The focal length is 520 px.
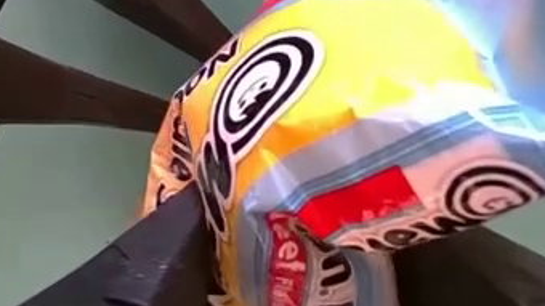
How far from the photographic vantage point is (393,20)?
7.1cm

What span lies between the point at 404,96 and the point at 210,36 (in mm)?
106

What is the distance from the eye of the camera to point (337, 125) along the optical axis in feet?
0.21

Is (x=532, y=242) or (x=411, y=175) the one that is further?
(x=532, y=242)

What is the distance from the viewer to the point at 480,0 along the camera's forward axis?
70 millimetres

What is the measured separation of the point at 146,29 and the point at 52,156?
0.07 metres

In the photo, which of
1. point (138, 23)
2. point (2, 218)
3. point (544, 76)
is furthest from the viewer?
point (2, 218)

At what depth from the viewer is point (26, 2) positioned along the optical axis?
7.88 inches

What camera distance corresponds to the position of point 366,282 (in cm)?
8.2

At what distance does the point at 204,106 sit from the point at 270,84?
0.053 feet

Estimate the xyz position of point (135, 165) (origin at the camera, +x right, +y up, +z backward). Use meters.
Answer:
(-0.048, -0.004, -0.183)

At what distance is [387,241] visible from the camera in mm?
71

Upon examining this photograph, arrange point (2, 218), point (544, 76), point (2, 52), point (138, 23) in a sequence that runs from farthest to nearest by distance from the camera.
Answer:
1. point (2, 218)
2. point (138, 23)
3. point (2, 52)
4. point (544, 76)

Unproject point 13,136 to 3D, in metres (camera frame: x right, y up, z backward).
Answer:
(-0.106, 0.007, -0.209)

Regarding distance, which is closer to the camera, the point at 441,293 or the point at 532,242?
the point at 441,293

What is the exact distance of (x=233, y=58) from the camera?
87 millimetres

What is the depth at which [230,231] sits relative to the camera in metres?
0.08

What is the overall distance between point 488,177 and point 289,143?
0.98 inches

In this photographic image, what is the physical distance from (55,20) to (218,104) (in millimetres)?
139

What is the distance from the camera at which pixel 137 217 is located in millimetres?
185

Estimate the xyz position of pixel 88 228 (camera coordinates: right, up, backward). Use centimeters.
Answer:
(-6.9, -2.8, -19.5)

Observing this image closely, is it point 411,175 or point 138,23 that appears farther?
point 138,23

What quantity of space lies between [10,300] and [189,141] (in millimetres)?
170
